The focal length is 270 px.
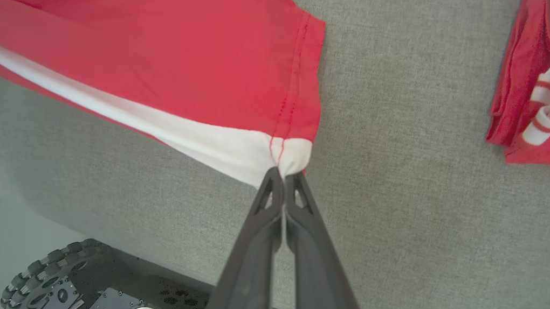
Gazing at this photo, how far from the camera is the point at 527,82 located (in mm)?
154

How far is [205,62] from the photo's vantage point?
211 mm

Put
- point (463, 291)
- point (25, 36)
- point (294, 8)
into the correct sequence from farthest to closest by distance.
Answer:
point (25, 36), point (294, 8), point (463, 291)

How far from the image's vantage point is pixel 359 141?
0.187 meters

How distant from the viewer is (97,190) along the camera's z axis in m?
0.249

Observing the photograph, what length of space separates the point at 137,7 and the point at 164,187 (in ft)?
0.515

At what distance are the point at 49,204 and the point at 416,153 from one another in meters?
0.339

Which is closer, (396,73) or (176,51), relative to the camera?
(396,73)

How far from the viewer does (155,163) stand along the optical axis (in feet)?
0.760

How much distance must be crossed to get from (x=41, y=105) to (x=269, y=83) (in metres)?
0.240

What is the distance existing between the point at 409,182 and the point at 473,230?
5.3 centimetres

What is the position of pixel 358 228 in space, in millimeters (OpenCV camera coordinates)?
(61, 54, 185)

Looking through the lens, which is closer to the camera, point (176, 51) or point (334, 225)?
point (334, 225)

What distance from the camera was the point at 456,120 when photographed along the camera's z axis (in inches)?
6.75

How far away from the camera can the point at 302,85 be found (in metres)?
0.188

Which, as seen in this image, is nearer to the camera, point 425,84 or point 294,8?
point 425,84

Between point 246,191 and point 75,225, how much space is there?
179 mm

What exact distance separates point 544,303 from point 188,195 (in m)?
0.270

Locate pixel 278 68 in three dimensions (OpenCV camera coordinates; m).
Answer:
(0.003, -0.063, 0.194)

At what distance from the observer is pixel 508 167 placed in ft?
0.530

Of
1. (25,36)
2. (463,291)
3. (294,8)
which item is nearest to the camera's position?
(463,291)

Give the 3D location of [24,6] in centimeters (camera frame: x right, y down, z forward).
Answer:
(-23.3, -13.8, 25.2)

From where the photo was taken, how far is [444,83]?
175 mm
